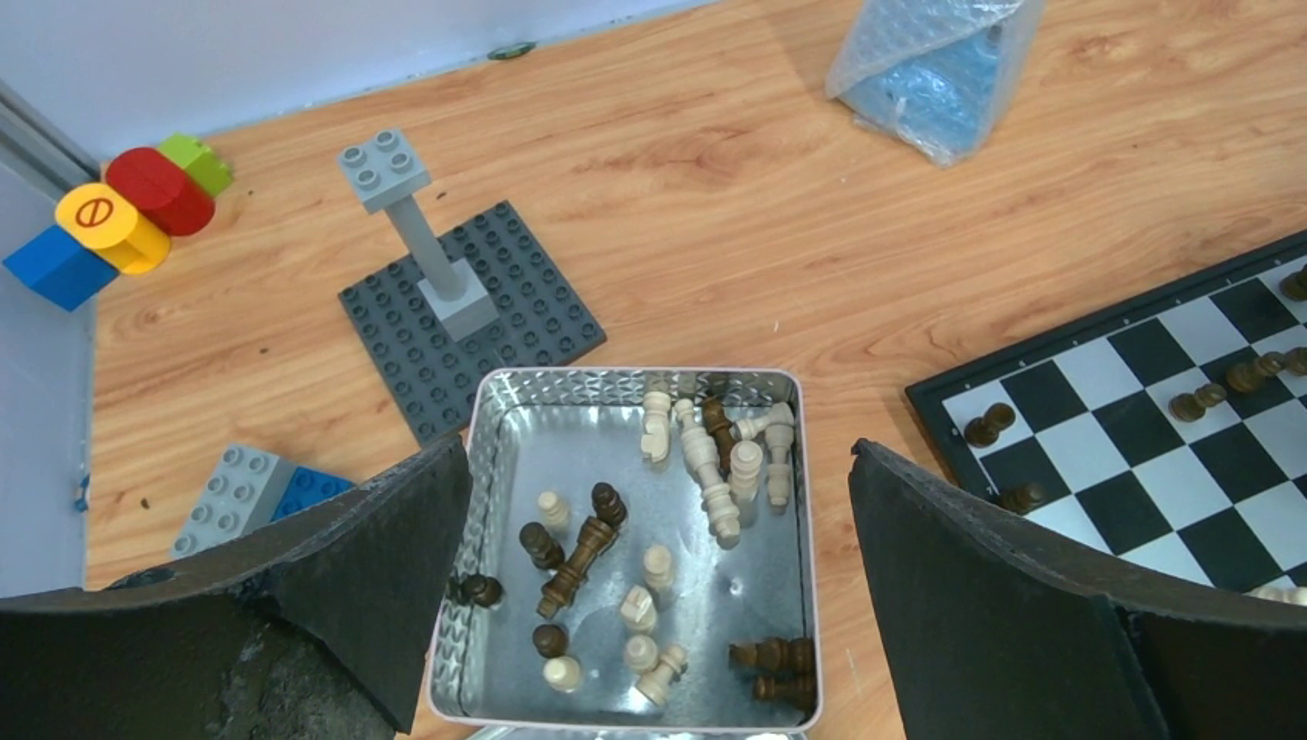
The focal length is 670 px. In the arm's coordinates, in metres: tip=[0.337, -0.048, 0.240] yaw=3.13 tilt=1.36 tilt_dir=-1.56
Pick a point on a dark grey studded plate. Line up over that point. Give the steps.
Dark grey studded plate: at (546, 330)
Going straight down, the gripper lands at: (693, 599)
Error right in the picture ≈ -0.089 m
Error up in the picture ≈ 0.158 m
Picture right, in the arm's axes = (cos(yaw), sin(yaw)) = (cos(3.13), sin(3.13)) = (-1.000, 0.012)
Picture up, in the arm's axes = (-sin(yaw), cos(yaw)) = (-0.012, -1.000)
Move = error right × picture right + error up × picture up = -0.089 × (-1.000, 0.012) + 0.158 × (-0.012, -1.000) = (0.087, -0.159) m
New position = tip + move = (0.337, -0.048) + (0.087, -0.159) = (0.424, -0.207) m
Distance to move = √(0.087² + (-0.159)²) = 0.181 m
Already lined up (within 0.02 m)? 0.181 ≥ 0.02, so no
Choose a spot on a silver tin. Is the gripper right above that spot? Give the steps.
Silver tin: at (555, 417)
Going straight down, the gripper lands at: (693, 599)
Error right in the picture ≈ -0.080 m
Error up in the picture ≈ 0.103 m
Picture right, in the arm's axes = (cos(yaw), sin(yaw)) = (cos(3.13), sin(3.13)) = (-1.000, 0.012)
Picture up, in the arm's axes = (-sin(yaw), cos(yaw)) = (-0.012, -1.000)
Move = error right × picture right + error up × picture up = -0.080 × (-1.000, 0.012) + 0.103 × (-0.012, -1.000) = (0.079, -0.104) m
New position = tip + move = (0.337, -0.048) + (0.079, -0.104) = (0.416, -0.152) m
Distance to move = √(0.079² + (-0.104)²) = 0.131 m
Lined up (within 0.02 m)? 0.131 ≥ 0.02, so no
